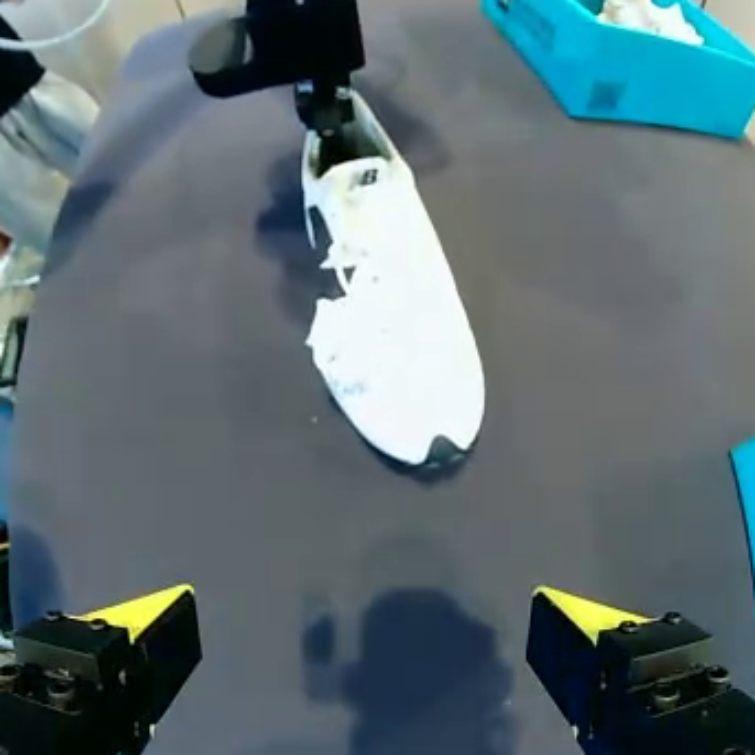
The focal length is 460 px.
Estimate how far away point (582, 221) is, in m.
0.371
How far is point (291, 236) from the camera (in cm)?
39.3
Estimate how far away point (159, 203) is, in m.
0.431
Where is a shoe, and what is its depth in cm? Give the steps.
Position in the image: (390, 337)
Edges: (316, 309), (445, 264)
Apparent size = sqrt((445 - 316)**2 + (309 - 264)**2) = 137 px
Actual size ~ 8.9 cm
Distance = focal length * actual size / apparent size = 460 * 8.9 / 137 = 29.9 cm
